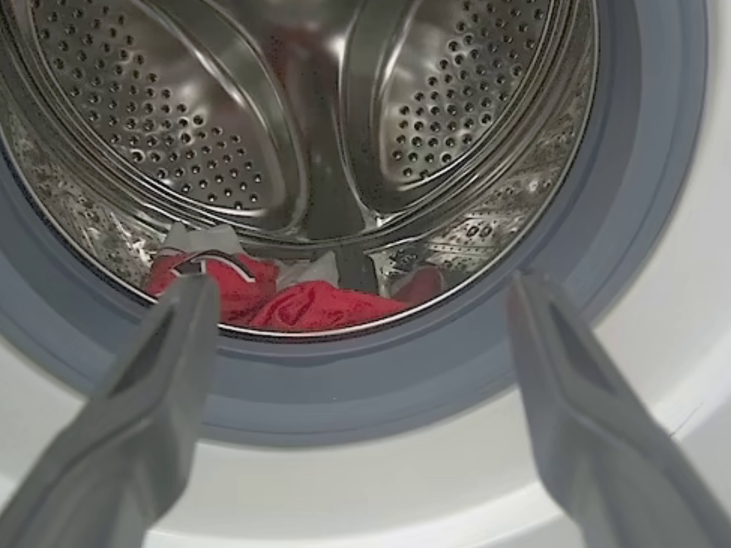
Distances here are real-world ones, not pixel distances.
**Now find how far pixel (218, 460) is from pixel (629, 87).**
28.1 cm

**Would pixel (638, 343) be more than 69 cm from the camera in this shot? Write 1 for yes and 0 for no.**
0

**At what distance from the camera does pixel (650, 170) appear?**
33.1 cm

**Is pixel (629, 87) more in the foreground than pixel (48, 270)? Write 1 for yes and 0 for no.**
1

